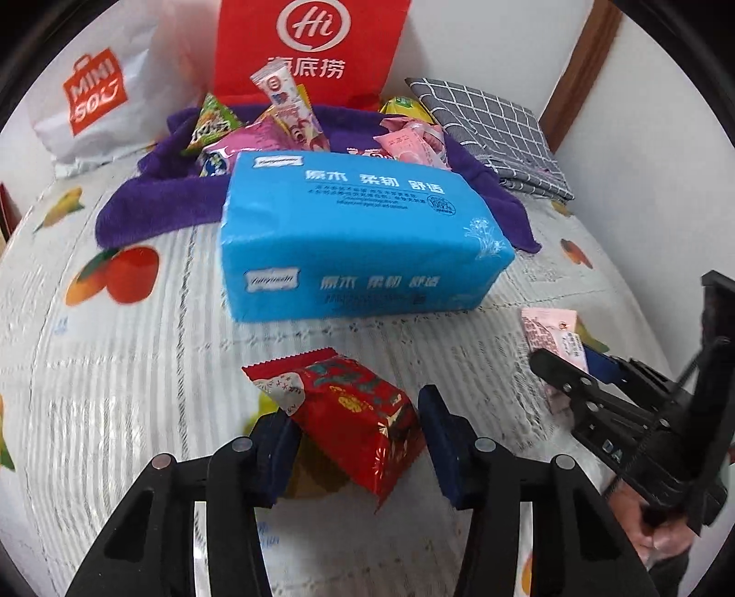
please estimate depth for the spot at column 486, row 290
[A] 3.6 in
[B] 20.9 in
[C] 6.5 in
[D] 11.6 in
[C]
How far is it from the spot at column 424, row 277 over to the spot at column 313, row 411?
[A] 3.5 in
[B] 7.2 in
[C] 14.9 in
[A]
does the spot at column 347, row 78 sit closer to the lens than the spot at column 178, row 188 does
[A] Yes
[B] No
[B]
What is the depth value of the spot at column 313, row 411?
[A] 1.9 in
[B] 3.6 in
[C] 1.0 in
[D] 0.5 in
[B]
Please compute the straight-line distance between the spot at column 347, row 78 and the spot at column 178, row 188.
[A] 21.4 in
[B] 43.1 in
[C] 10.7 in
[C]
What's the depth to the spot at column 183, row 254?
[A] 6.1 in
[B] 1.3 in
[C] 2.8 in
[A]
The spot at column 424, row 277 nearer to the lens than the spot at column 554, row 287?
[A] No
[B] Yes
[B]
